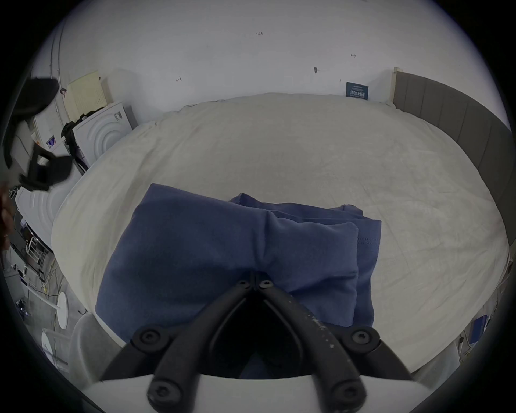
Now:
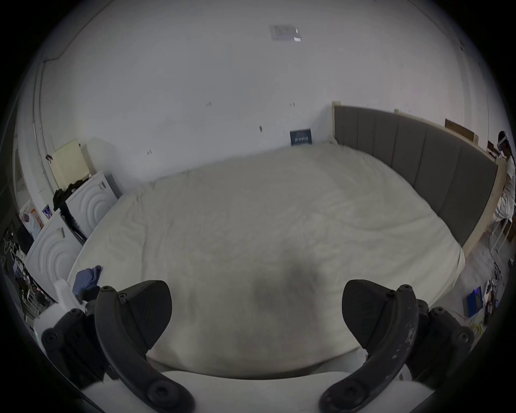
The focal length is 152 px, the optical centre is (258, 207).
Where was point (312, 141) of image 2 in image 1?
[368, 98]
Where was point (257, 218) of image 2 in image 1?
[334, 131]
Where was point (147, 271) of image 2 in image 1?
[140, 183]
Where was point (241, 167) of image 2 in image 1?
[292, 97]
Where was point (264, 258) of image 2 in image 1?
[365, 175]
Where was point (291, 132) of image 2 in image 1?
[348, 83]
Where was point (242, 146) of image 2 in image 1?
[291, 84]
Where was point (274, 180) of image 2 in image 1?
[341, 110]
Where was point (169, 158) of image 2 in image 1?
[201, 86]
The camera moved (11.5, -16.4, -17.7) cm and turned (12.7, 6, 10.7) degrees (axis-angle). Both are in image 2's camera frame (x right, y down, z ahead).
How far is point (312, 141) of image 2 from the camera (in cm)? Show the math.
Match in image 1: (368, 98)
Lens distortion: too large to triangulate
Estimated depth ≈ 114.3 cm
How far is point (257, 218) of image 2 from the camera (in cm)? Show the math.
Match in image 1: (334, 131)
Lens distortion: too large to triangulate
Estimated depth ≈ 51.2 cm
